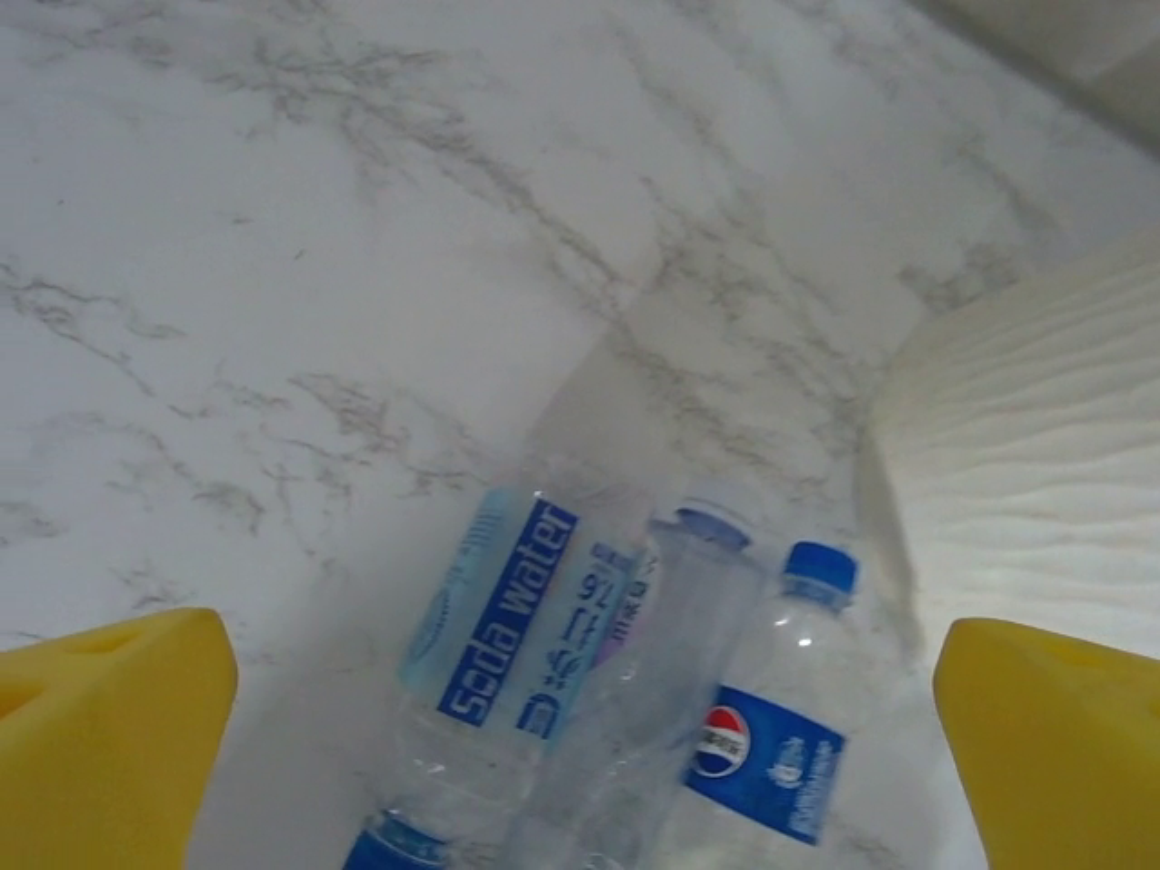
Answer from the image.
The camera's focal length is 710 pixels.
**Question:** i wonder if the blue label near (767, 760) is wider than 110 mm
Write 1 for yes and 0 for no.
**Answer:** 0

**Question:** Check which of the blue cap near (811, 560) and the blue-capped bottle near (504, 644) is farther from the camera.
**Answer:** The blue cap

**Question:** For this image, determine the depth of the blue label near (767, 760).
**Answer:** 260 mm

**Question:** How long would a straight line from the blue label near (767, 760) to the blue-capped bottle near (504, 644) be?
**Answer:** 111 mm

